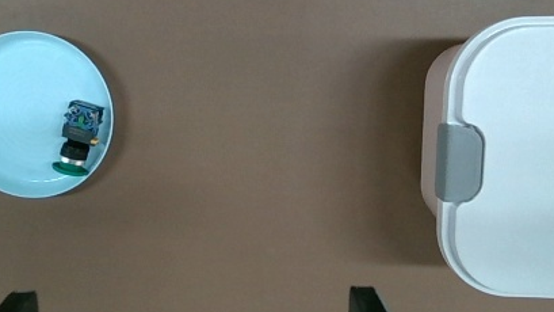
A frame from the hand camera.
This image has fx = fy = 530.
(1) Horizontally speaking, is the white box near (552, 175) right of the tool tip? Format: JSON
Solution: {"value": true}
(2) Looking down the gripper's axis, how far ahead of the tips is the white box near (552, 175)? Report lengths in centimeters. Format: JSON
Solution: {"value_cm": 26.2}
